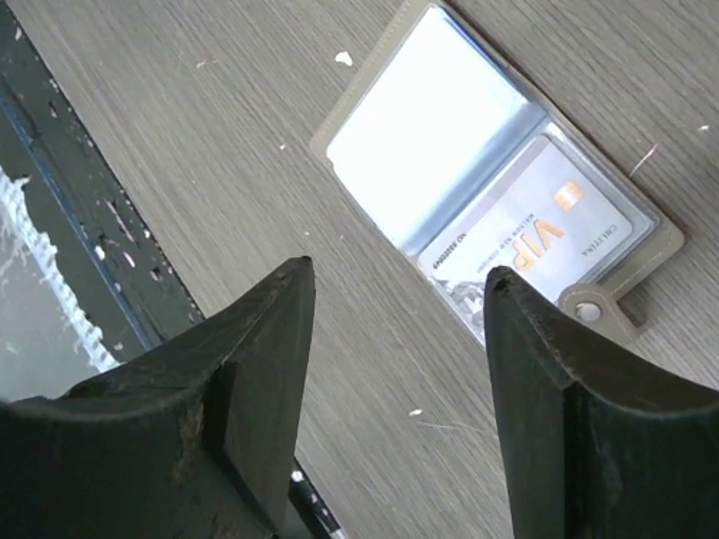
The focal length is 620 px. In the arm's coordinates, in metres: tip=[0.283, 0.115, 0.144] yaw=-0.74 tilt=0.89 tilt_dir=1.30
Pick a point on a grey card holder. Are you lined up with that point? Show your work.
Grey card holder: pixel (485, 188)
Where the gripper would land if it went straight down: (545, 219)
Error right in the picture ≈ -0.027 m
Error up in the picture ≈ 0.012 m
Picture right, in the arm's axes = (cos(yaw), sin(yaw)) = (cos(-0.74), sin(-0.74)) = (0.738, -0.674)
Picture up, in the arm's axes = (-sin(yaw), cos(yaw)) = (0.674, 0.738)
Move = error right · picture right + error up · picture up = -0.027 · (0.738, -0.674) + 0.012 · (0.674, 0.738) = (-0.012, 0.027) m
New position = tip + move = (0.283, 0.115) + (-0.012, 0.027) = (0.271, 0.142) m
Distance to move = √((-0.012)² + 0.027²) = 0.030 m
Lined up (within 0.02 m)? 0.030 ≥ 0.02, so no
